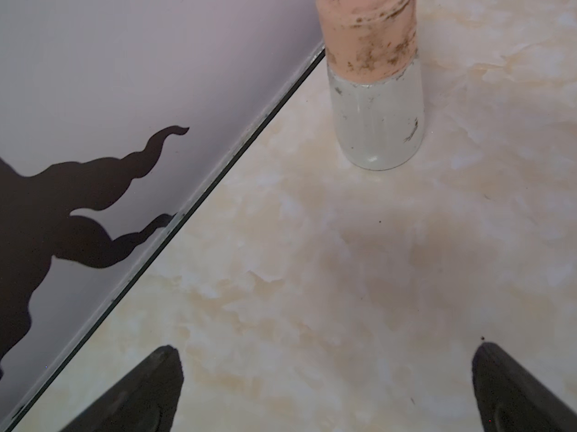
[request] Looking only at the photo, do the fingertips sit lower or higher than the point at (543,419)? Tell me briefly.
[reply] In the photo, the fingertips appear higher than the point at (543,419).
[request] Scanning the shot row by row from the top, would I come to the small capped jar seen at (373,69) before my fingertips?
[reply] Yes.
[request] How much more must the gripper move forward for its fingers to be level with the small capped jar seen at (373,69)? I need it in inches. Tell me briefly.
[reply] Still 4.2 inches.
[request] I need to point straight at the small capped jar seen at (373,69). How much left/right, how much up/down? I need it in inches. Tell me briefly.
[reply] 1.0 inches right and 2.7 inches up, then it's aligned.
